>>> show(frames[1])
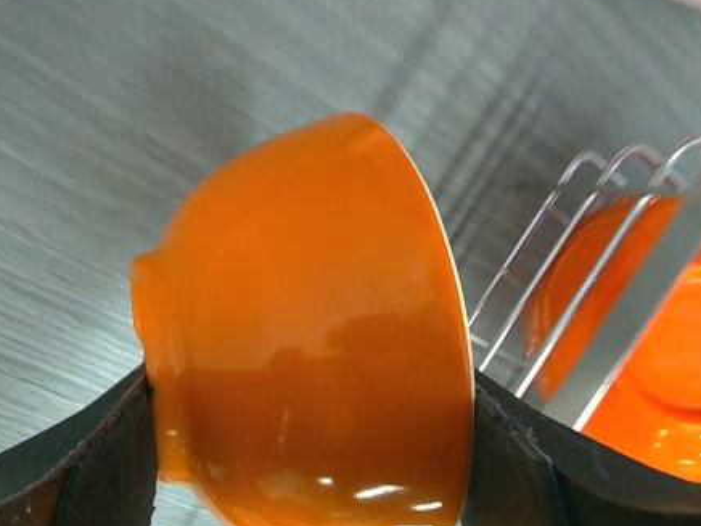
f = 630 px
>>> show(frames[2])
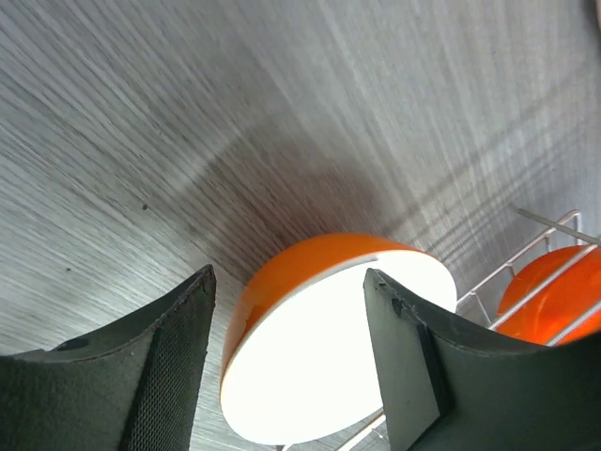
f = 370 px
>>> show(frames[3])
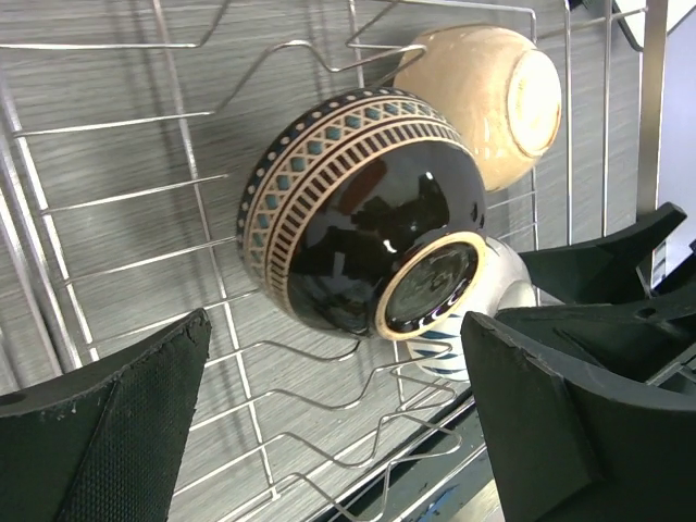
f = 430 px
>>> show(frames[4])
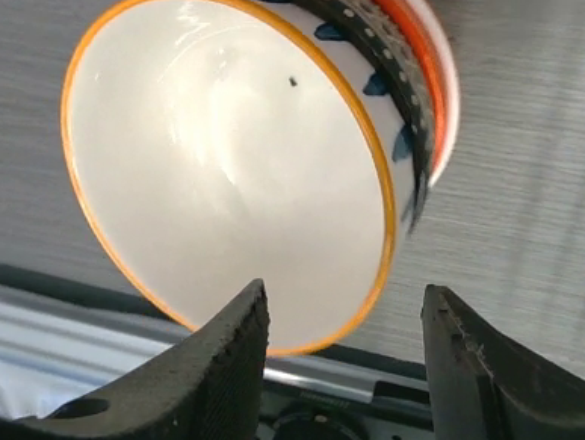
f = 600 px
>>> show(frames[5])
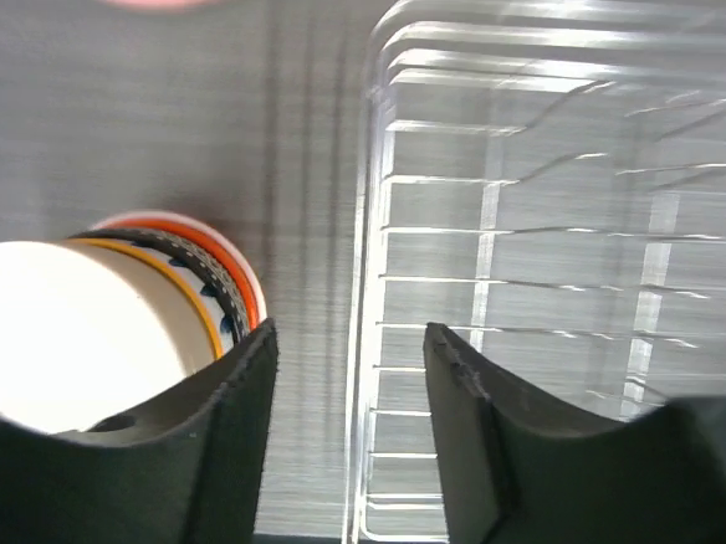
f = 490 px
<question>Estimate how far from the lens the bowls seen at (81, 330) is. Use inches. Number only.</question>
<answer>6.5</answer>
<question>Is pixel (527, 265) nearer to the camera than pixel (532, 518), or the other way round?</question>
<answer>pixel (532, 518)</answer>
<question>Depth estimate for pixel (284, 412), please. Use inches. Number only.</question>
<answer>13.4</answer>
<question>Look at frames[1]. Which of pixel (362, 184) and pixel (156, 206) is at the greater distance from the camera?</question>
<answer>pixel (156, 206)</answer>
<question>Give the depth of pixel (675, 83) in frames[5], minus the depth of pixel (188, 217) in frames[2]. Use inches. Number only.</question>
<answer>5.7</answer>
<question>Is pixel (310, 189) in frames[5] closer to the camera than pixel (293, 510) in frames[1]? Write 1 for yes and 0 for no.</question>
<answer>0</answer>
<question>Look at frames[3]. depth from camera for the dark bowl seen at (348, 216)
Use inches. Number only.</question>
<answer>5.6</answer>
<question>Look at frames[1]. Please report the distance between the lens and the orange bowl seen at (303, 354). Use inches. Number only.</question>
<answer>4.6</answer>
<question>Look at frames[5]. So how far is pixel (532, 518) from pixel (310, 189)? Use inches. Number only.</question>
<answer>10.4</answer>
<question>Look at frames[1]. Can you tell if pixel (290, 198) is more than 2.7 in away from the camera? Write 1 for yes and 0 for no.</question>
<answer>1</answer>
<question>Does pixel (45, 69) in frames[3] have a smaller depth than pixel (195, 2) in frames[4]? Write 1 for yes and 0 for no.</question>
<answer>0</answer>
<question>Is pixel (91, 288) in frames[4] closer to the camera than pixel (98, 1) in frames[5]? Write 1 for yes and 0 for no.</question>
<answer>0</answer>
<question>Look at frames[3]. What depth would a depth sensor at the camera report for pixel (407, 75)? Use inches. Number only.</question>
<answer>9.1</answer>
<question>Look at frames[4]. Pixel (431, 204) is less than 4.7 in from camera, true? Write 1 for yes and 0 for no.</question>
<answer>0</answer>
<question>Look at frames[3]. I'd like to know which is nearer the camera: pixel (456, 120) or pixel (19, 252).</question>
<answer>pixel (19, 252)</answer>
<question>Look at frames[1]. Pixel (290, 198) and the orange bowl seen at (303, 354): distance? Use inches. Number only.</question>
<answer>1.2</answer>
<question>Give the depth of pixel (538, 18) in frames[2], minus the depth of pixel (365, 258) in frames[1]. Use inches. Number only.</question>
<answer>2.4</answer>
